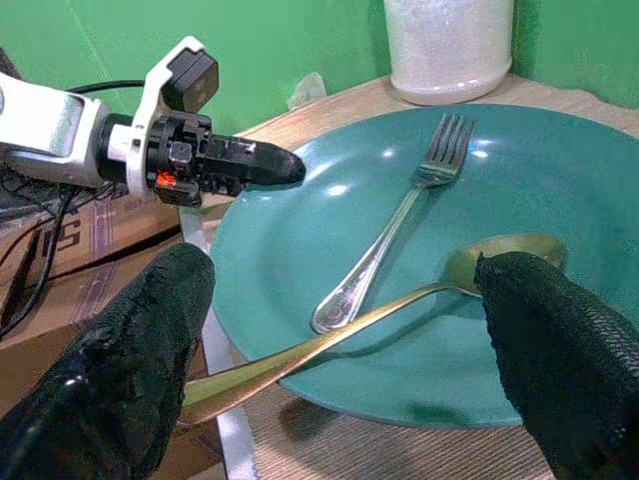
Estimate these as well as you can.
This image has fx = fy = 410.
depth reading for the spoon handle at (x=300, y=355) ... 155 millimetres
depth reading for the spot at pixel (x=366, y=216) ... 258 millimetres
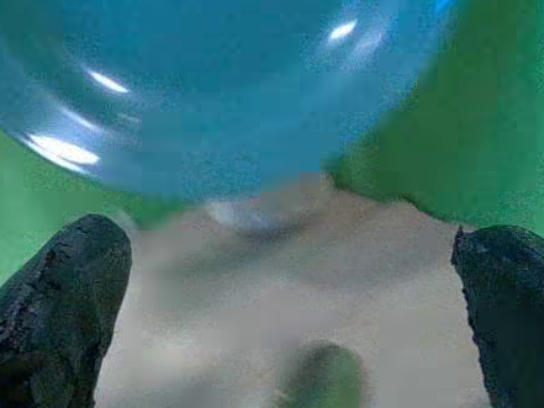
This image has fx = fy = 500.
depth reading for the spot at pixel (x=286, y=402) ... 268 millimetres
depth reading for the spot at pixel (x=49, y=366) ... 67 millimetres
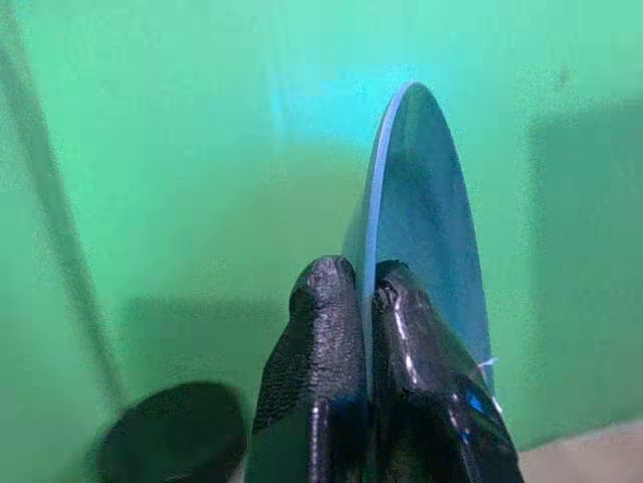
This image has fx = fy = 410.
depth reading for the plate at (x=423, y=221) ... 208 millimetres
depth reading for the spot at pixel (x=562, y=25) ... 333 millimetres
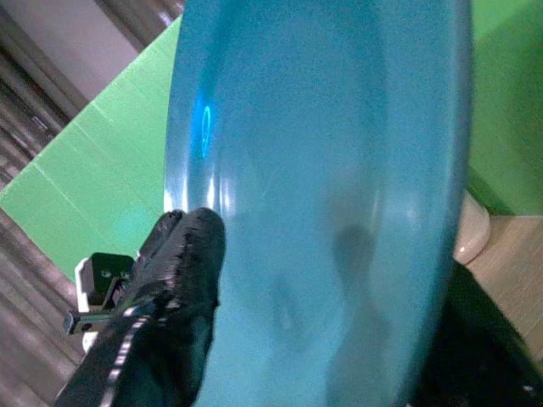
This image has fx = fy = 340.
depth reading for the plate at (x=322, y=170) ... 125 millimetres
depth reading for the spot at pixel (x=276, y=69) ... 150 millimetres
